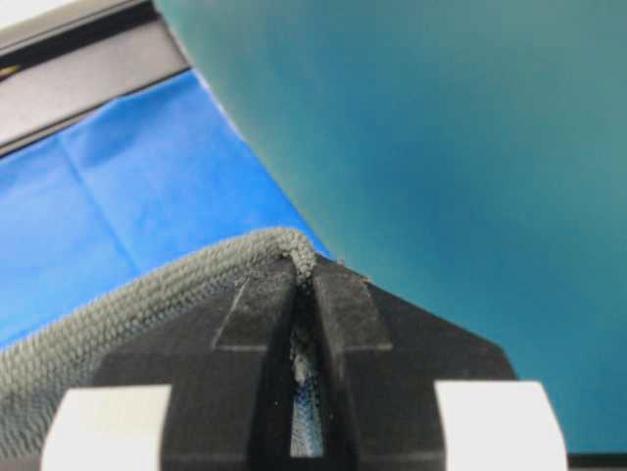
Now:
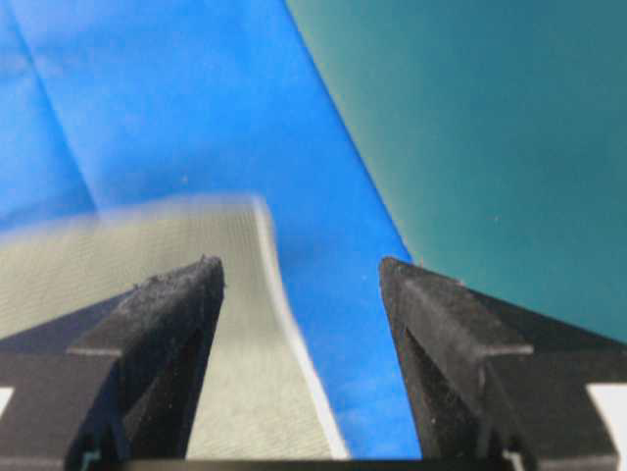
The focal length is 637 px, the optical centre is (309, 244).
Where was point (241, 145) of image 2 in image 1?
hidden
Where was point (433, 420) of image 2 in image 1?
[329, 417]
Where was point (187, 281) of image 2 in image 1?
on the gripper
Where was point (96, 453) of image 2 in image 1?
on the gripper
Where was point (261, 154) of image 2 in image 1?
hidden
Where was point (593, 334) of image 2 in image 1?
on the gripper
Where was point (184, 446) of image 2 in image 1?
on the gripper
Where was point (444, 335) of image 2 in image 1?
on the gripper
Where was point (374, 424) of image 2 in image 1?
out of view
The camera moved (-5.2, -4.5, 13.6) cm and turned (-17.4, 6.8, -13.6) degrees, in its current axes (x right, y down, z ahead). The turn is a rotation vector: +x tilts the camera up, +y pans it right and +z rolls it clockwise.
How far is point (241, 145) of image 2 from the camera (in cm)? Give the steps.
Same point in image 1: hidden, so can't triangulate
Depth ≈ 34.9 cm
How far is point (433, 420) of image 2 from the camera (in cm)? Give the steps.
Same point in image 1: (329, 417)
Lens distortion: small
Corrected for the turn = (329, 417) rotated by (17.4, -6.8, 13.6) degrees = (236, 212)
Disparity in y = 212 - 420 = -208 px
Pixels from centre = 212 - 244 = -32 px
Depth = (focal length × move down - pixels from centre × move ahead) / disparity = (637 × (-4.5) - (-32) × 13.6) / (-208) = (-2866.5 - (-435.2)) / (-208) = -2431.3 / (-208) = 11.7 cm
